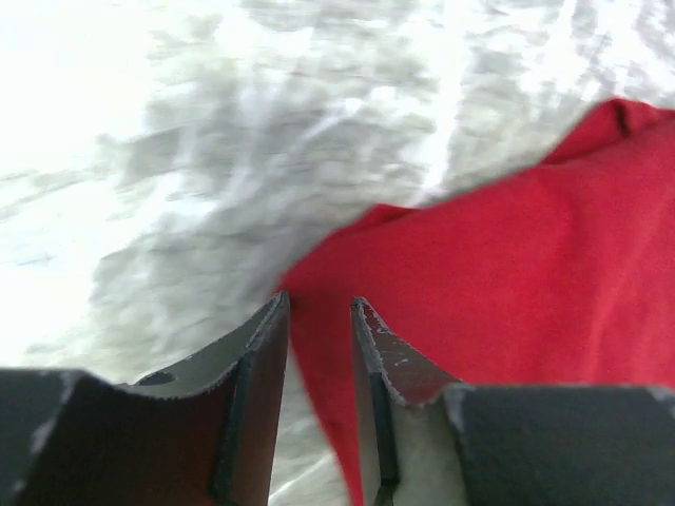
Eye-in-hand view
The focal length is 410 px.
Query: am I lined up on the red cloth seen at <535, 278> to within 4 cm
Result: No
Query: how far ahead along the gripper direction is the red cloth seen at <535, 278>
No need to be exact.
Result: 3 cm
